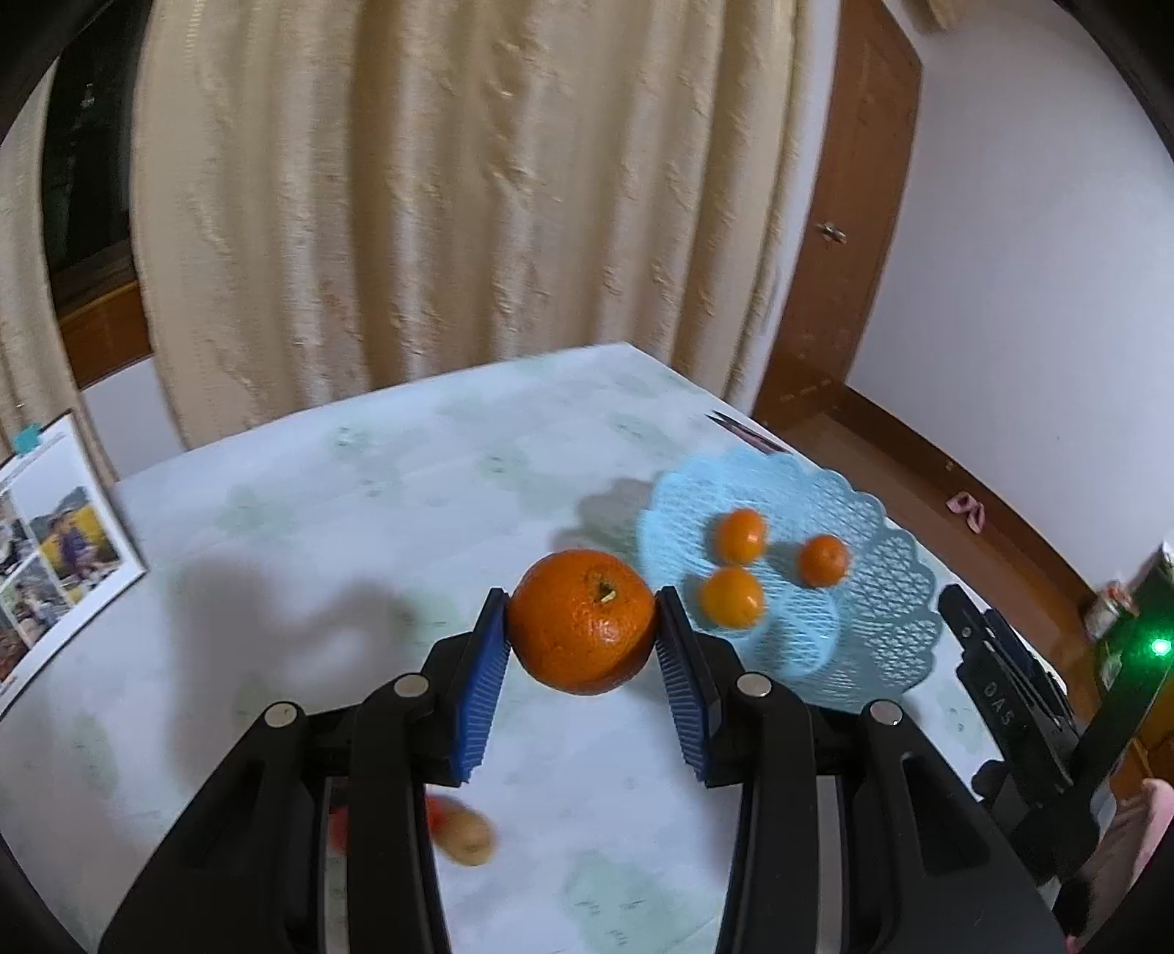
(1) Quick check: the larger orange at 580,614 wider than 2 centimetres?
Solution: Yes.
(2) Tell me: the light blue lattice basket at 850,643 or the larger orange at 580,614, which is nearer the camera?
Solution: The larger orange.
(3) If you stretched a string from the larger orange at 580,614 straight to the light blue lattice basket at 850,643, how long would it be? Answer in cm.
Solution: Approximately 24.8 centimetres.
